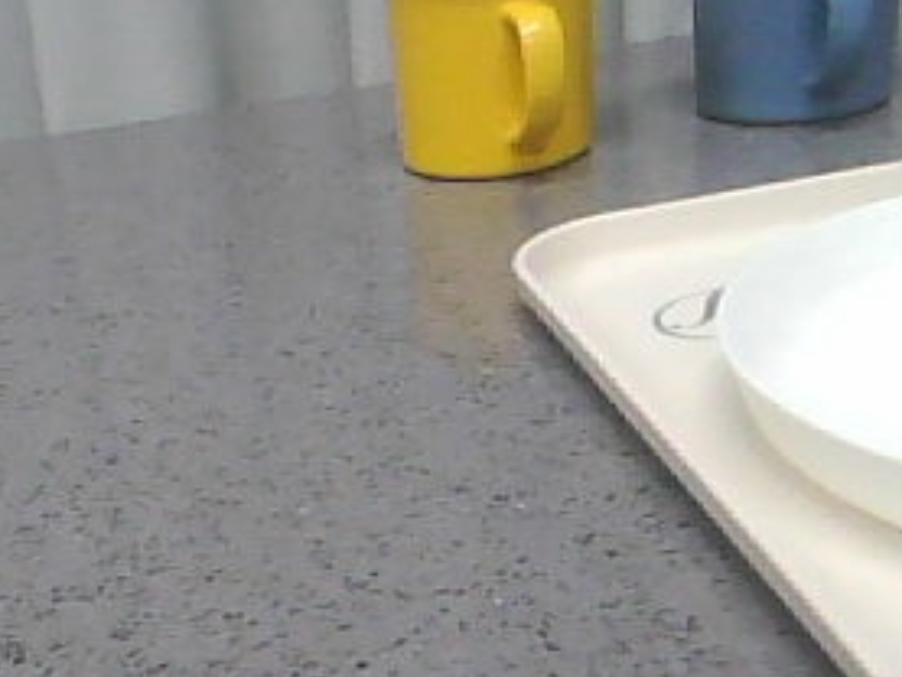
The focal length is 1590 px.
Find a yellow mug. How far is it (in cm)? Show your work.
Position in the image: (486, 8)
Opposite edges: (394, 67), (594, 42)
Size in the image = √((594 - 394)² + (67 - 42)²) = 202 px
True size ≈ 6.6 cm
Depth = focal length × true size / size in the image = 1590 × 6.6 / 202 = 52.0 cm
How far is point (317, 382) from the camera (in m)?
0.395
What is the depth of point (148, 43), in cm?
67.4
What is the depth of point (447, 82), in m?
0.525
